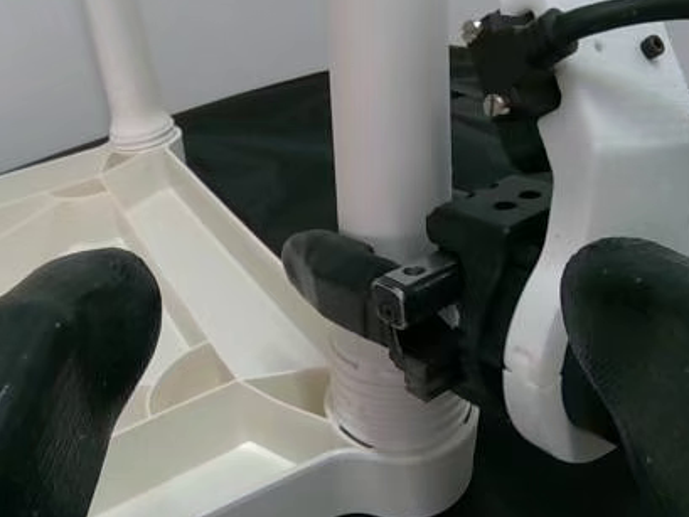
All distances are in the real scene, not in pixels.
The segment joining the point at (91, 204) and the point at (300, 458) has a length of 0.266 m.
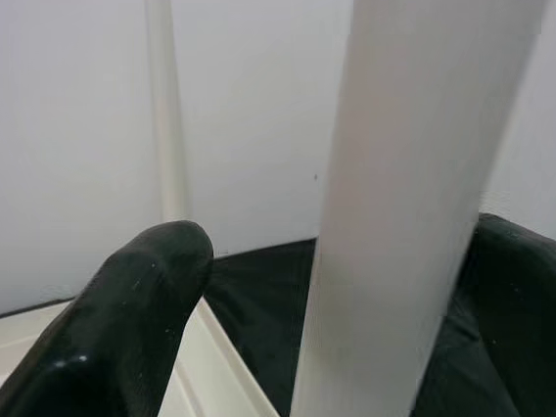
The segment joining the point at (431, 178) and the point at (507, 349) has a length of 0.035 m.
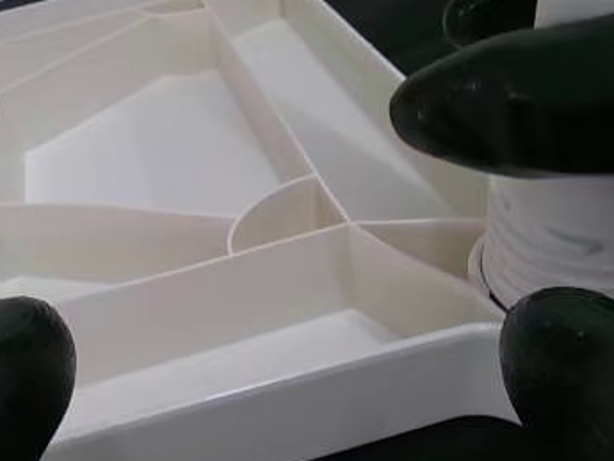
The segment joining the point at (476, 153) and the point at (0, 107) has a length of 0.253 m.
